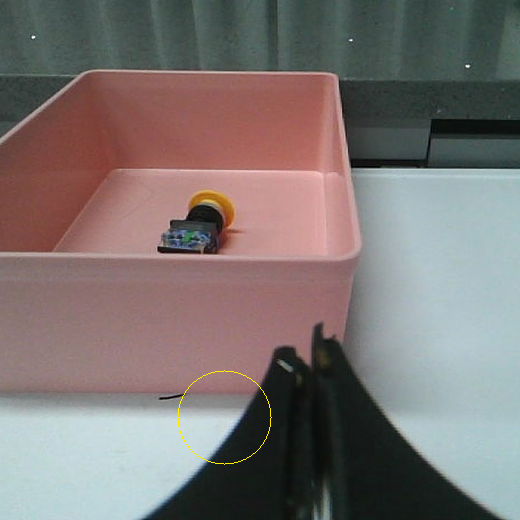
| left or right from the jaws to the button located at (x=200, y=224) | Left. |
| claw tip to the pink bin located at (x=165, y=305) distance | 18.0 cm. |
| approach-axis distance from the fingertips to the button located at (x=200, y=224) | 29.8 cm. |
